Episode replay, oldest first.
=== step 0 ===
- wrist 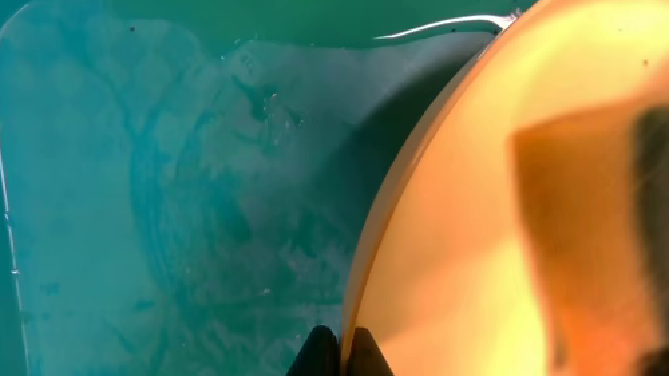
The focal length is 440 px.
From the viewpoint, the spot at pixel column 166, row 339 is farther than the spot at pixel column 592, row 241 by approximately 0.07 metres.
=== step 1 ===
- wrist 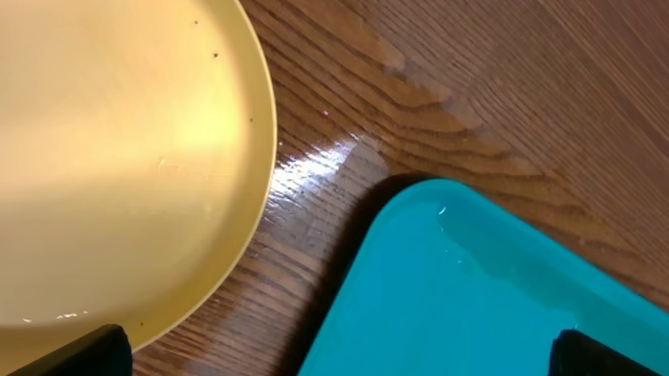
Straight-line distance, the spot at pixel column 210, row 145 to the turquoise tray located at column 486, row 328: 0.21 metres.
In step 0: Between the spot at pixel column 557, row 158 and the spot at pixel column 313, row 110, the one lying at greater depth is the spot at pixel column 313, row 110.
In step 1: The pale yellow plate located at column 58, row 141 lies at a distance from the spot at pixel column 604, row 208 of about 0.35 metres.
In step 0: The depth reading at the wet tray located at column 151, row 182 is 0.17 metres.
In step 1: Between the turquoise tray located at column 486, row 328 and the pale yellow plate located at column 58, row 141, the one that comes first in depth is the pale yellow plate.
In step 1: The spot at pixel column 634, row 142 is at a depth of 0.33 metres.
